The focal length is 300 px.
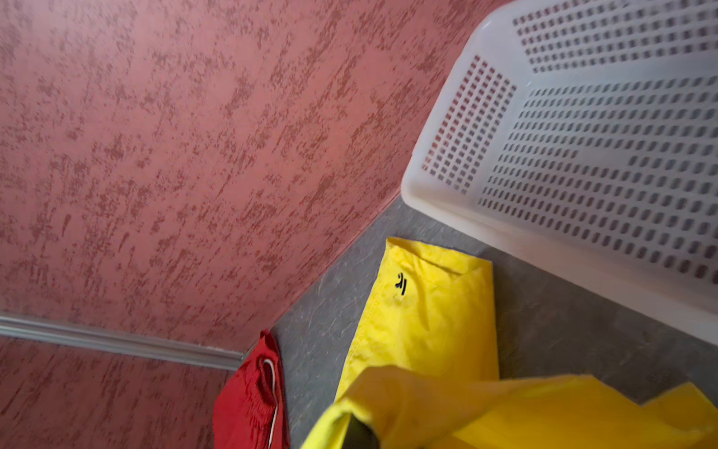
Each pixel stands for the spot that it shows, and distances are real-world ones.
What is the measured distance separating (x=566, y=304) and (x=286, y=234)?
519 millimetres

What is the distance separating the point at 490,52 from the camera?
38.8cm

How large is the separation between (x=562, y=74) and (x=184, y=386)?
1.091 m

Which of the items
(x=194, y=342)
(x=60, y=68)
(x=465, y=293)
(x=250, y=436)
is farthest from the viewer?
(x=194, y=342)

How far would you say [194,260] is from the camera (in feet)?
2.244

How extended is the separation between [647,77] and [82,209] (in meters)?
0.836

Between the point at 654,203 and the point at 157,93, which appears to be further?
the point at 157,93

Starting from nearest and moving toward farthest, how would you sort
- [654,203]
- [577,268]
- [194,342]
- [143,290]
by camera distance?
1. [577,268]
2. [654,203]
3. [143,290]
4. [194,342]

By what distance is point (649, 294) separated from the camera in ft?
0.546

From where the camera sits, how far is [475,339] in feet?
1.112

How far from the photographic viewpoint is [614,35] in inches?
11.41

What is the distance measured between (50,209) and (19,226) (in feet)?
0.252

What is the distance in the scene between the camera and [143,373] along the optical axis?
2.800 feet

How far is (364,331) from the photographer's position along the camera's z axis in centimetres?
51.3

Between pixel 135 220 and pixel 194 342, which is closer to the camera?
pixel 135 220

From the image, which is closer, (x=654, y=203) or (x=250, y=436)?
(x=654, y=203)

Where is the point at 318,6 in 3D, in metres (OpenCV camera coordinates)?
(-0.052, -0.268, 0.392)

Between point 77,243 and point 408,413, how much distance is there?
0.768 m

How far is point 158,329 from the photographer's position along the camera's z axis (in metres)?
0.858

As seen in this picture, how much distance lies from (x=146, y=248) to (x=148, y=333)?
0.347 meters

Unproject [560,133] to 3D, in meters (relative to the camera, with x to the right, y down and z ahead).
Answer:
(0.248, -0.105, 0.355)

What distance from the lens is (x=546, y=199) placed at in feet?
1.119

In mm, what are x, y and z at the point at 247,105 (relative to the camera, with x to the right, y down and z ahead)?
(-167, -170, 466)
